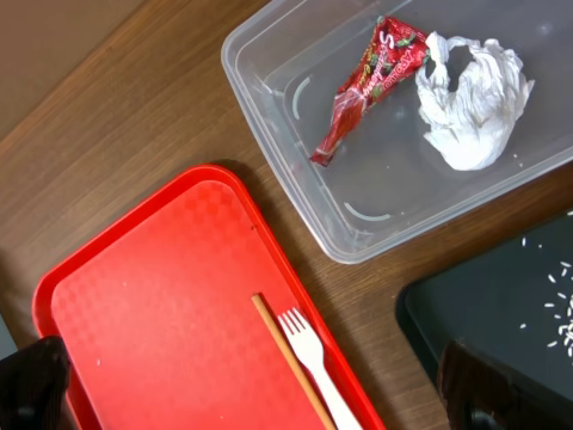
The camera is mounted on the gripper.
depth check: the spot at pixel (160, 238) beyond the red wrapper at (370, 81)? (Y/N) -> Y
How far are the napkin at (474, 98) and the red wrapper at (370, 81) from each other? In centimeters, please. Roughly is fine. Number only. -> 8
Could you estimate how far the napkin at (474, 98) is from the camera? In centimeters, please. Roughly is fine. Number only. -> 30
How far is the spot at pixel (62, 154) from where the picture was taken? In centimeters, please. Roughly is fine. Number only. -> 44
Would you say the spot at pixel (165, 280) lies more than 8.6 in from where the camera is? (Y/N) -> Y
